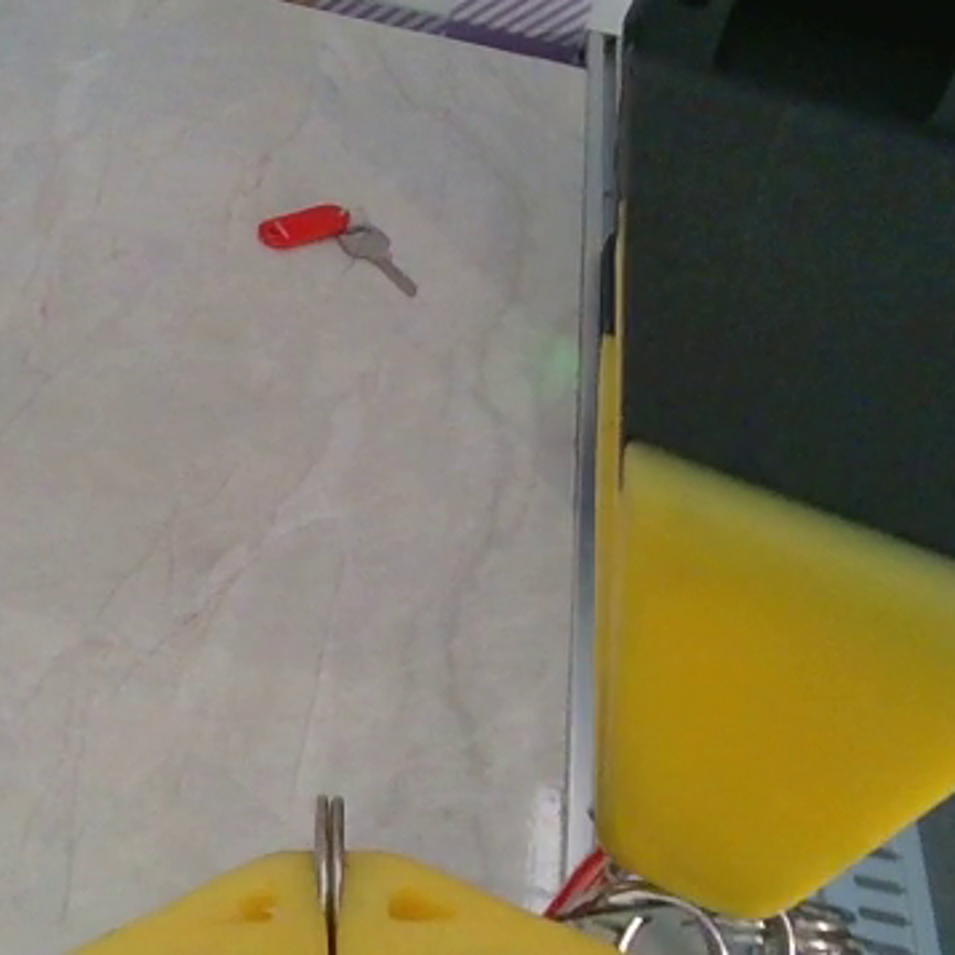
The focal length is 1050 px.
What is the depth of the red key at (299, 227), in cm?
54.2
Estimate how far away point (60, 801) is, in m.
0.341
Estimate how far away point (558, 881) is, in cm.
34.8
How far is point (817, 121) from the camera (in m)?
0.078
